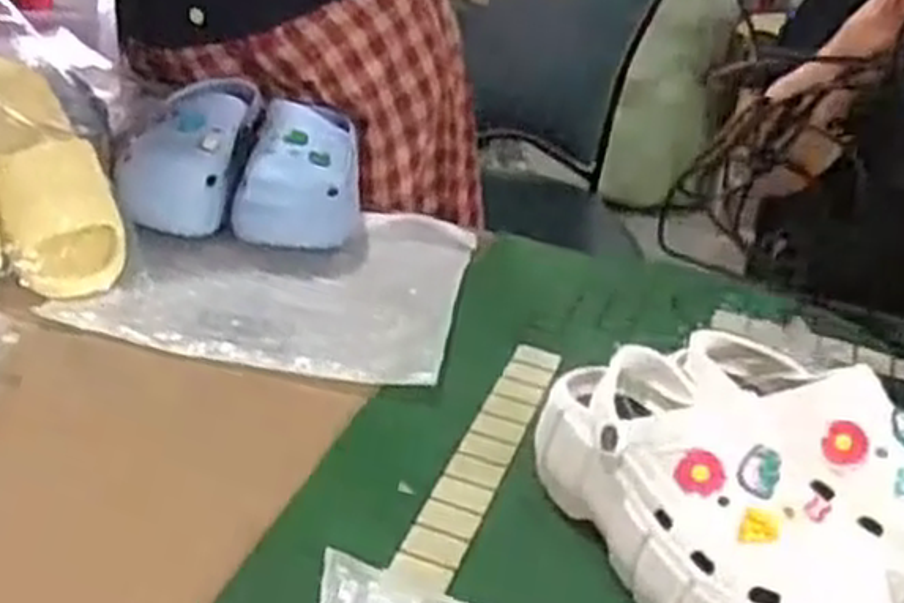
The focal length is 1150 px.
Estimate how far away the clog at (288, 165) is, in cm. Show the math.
Endpoints: (295, 101), (295, 248)
Real span ≈ 14.6 cm
Span in the image = 248 − 101 = 147 px
Distance = focal length × real span ÷ span in the image = 1150 × 14.6 ÷ 147 = 114.2 cm
